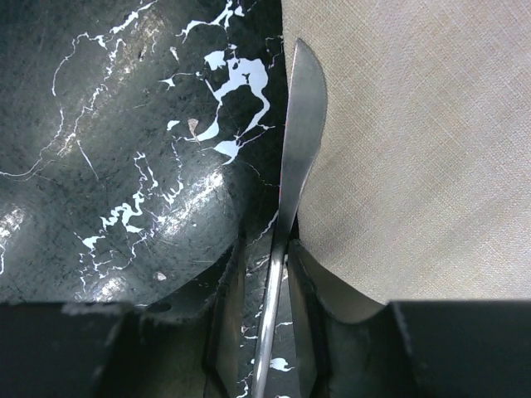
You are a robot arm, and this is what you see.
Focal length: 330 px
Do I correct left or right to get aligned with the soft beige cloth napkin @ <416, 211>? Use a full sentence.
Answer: To bring the tool in line with the soft beige cloth napkin @ <416, 211>, nudge it right.
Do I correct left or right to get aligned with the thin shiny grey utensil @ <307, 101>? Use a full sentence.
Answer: To bring the tool in line with the thin shiny grey utensil @ <307, 101>, nudge it right.
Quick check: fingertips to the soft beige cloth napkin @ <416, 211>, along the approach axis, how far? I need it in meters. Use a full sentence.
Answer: Along the tool axis, the soft beige cloth napkin @ <416, 211> sits beyond the tool tip by 0.005 meters.
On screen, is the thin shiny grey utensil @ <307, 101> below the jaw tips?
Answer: No.
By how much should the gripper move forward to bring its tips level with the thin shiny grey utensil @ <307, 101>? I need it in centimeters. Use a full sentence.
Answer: Only counting the approach direction, the thin shiny grey utensil @ <307, 101> is forward of the fingertip plane by 2.5 centimeters.
